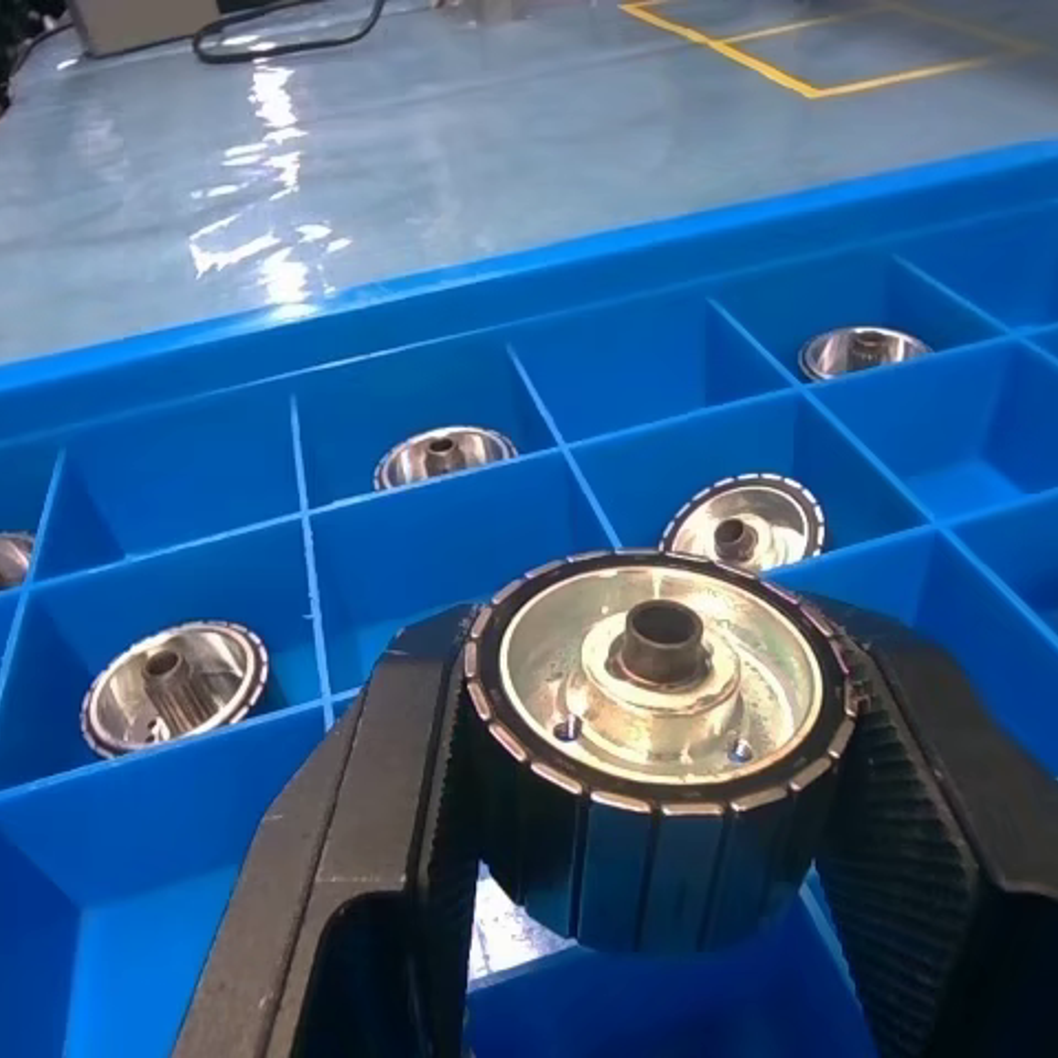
How wide do my fingers need to spread to hold the metal roller near (666, 704)? Reply in plain English.
Around 30 millimetres, I'd say.

